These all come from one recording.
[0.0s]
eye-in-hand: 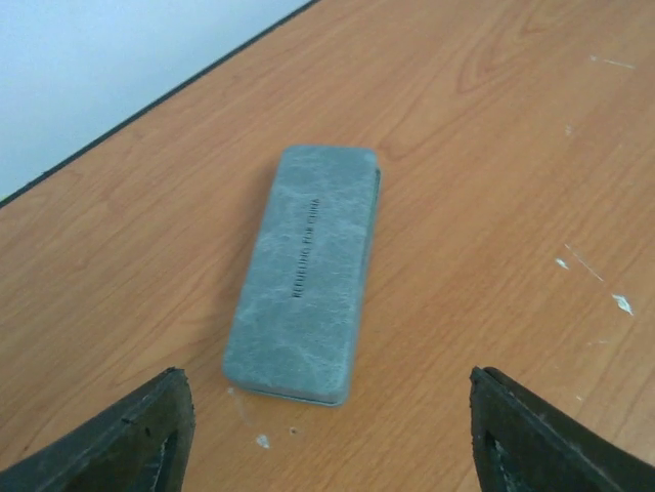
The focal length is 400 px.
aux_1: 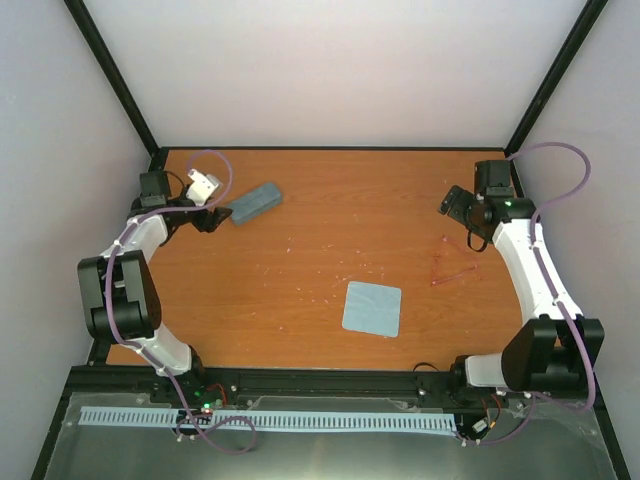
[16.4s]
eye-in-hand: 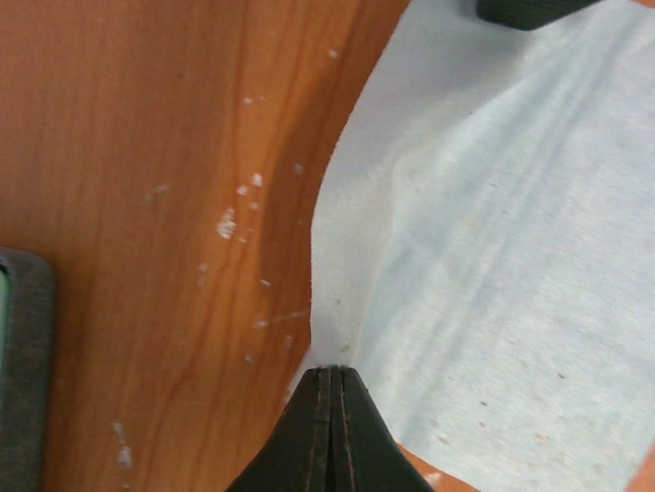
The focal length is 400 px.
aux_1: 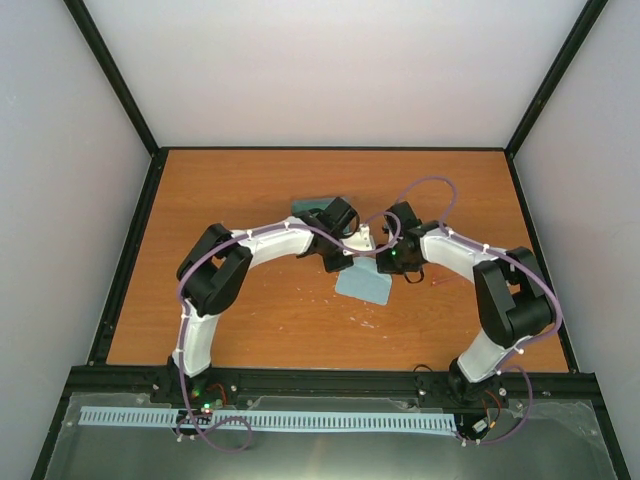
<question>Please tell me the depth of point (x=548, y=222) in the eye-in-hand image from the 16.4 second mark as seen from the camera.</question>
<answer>11.2 centimetres</answer>
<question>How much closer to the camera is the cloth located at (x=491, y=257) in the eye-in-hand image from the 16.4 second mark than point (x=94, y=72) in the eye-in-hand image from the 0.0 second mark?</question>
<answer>22.9 centimetres</answer>
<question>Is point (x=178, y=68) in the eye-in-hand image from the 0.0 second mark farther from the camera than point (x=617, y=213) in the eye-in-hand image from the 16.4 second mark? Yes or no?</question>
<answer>yes</answer>
